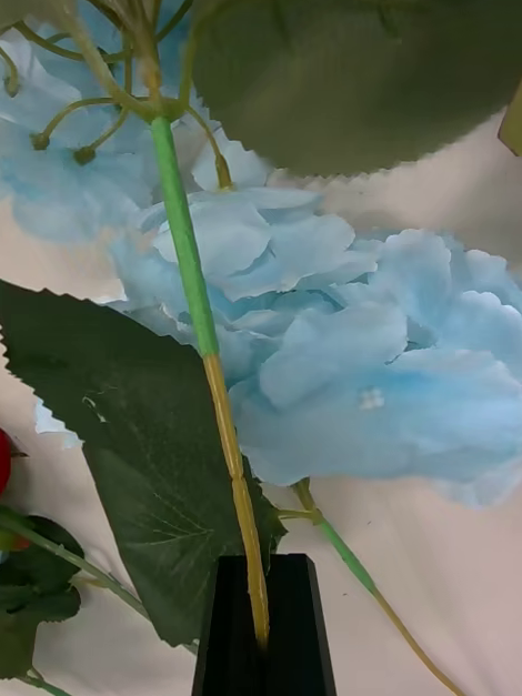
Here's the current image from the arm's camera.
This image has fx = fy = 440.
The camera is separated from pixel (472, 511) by 17.8 cm.
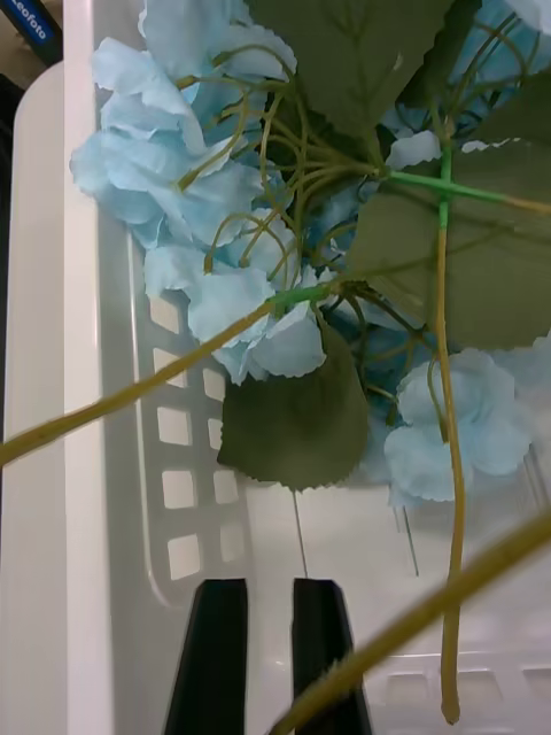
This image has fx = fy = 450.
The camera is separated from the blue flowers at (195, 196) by 18.4 cm.
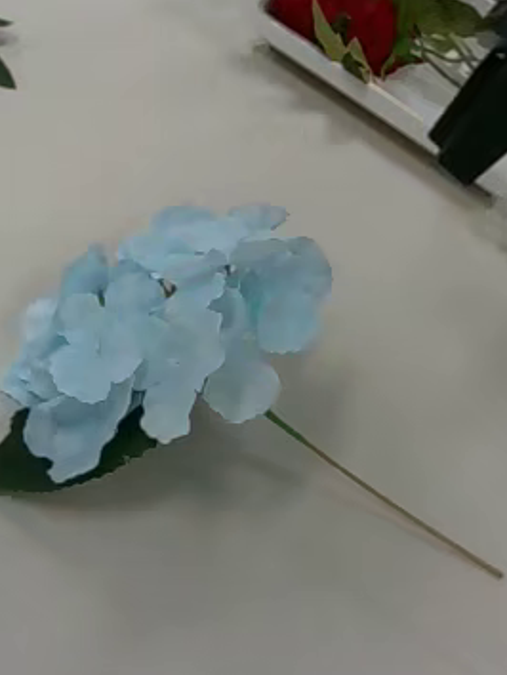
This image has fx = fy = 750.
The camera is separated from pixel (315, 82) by 77.8 cm.
